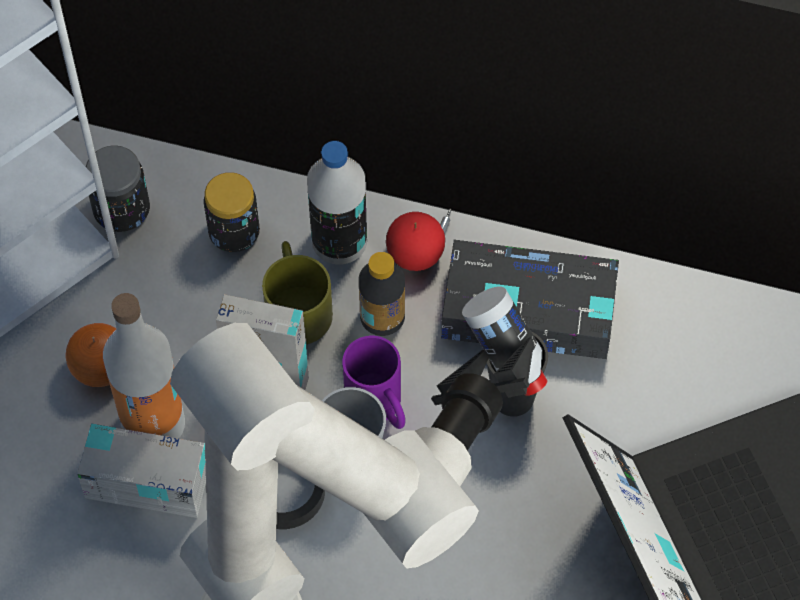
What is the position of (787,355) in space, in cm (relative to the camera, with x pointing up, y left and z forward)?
(-6.8, -47.1, 273.0)

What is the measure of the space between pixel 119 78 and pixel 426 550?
4.416 feet

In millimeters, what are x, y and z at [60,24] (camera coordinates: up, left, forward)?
(289, 356, 2353)

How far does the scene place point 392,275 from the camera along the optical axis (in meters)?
2.652

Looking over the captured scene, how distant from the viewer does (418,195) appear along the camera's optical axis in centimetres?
340.5

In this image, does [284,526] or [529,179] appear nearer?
[284,526]

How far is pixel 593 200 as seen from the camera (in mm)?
3278

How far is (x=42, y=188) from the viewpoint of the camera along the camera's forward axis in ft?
8.643

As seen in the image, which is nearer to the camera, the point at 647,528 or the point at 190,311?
the point at 647,528

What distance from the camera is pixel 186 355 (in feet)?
6.741

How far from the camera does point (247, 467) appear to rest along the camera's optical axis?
207.5cm

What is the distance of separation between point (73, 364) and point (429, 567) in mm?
487

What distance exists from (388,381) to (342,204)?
0.223 m

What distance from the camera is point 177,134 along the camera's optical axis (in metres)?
3.445

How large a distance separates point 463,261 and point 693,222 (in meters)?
0.633

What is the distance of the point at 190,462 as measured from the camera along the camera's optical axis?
258.6cm

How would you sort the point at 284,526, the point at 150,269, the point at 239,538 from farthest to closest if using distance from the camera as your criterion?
the point at 150,269 → the point at 284,526 → the point at 239,538
